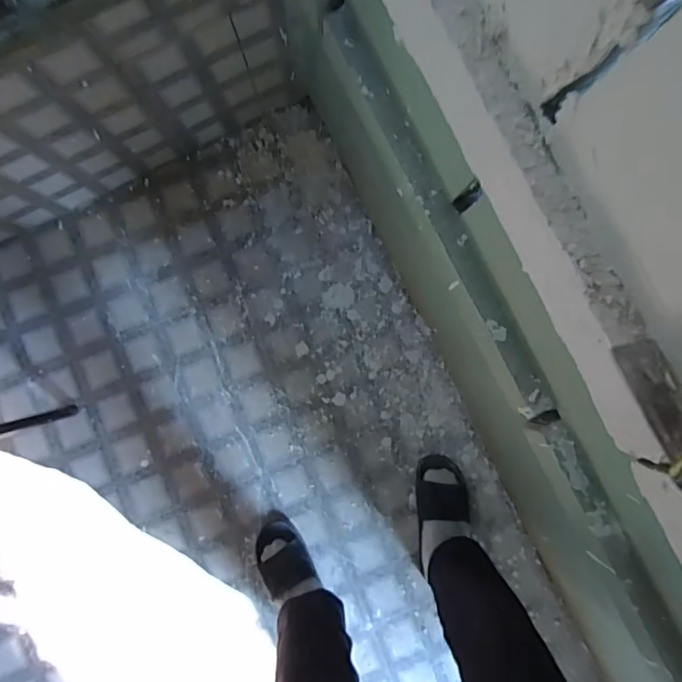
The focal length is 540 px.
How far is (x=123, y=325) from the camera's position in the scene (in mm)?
1213

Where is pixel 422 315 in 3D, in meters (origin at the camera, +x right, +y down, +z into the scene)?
(0.186, -0.063, 1.216)

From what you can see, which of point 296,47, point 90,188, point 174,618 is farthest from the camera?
point 174,618

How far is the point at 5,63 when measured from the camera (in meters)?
0.703

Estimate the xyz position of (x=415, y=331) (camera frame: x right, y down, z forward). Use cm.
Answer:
(17.0, -2.5, 122.4)

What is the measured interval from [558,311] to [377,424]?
79.8 centimetres

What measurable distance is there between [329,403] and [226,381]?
0.775 ft

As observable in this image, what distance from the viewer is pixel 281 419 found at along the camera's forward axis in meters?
1.217

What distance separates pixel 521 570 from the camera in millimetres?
1248

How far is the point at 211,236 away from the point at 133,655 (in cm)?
99.8

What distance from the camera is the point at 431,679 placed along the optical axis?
1.230m

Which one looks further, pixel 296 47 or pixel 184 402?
pixel 184 402

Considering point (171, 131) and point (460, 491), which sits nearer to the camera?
point (171, 131)

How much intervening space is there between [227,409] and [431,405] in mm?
462

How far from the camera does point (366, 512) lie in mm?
1227

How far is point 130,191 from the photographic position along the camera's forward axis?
1198 millimetres

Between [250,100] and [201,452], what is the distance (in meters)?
0.773

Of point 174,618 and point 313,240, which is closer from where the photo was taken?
point 313,240

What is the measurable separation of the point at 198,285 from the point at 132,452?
39.6 centimetres

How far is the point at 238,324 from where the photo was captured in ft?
3.995

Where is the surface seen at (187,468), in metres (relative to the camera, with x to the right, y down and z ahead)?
(-0.339, 0.277, 1.207)

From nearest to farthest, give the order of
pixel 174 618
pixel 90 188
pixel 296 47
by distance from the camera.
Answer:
pixel 296 47 < pixel 90 188 < pixel 174 618

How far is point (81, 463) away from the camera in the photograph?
1203 mm
